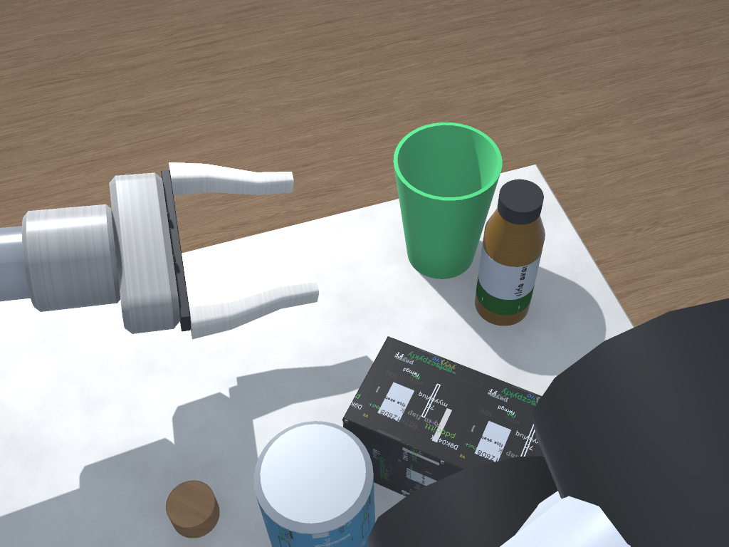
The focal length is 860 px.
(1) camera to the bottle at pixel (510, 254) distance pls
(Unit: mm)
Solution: Roughly 601 millimeters
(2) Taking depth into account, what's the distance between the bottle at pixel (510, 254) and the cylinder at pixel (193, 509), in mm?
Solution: Roughly 275 millimeters
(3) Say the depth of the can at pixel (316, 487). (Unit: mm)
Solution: Roughly 466 millimeters
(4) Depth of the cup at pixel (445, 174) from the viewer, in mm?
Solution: Roughly 687 millimeters
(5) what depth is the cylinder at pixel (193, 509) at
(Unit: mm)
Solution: Roughly 565 millimeters
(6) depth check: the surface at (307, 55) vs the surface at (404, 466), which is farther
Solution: The surface at (307, 55)
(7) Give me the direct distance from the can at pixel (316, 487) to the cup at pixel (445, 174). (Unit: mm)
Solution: Roughly 308 millimeters
